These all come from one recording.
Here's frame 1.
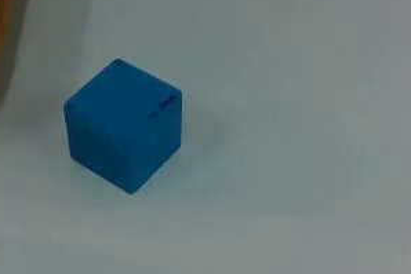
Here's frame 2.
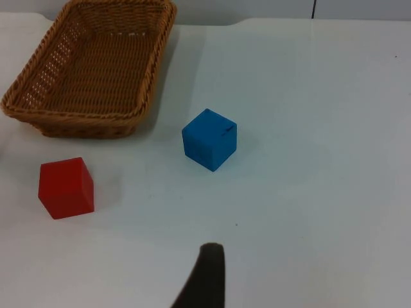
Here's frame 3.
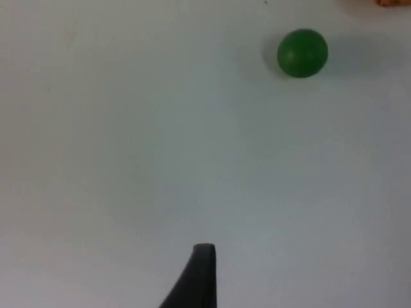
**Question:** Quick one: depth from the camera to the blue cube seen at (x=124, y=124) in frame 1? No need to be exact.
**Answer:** I'd estimate 47 centimetres.

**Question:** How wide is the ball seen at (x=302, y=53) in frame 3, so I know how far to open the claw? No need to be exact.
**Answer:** roughly 4 centimetres

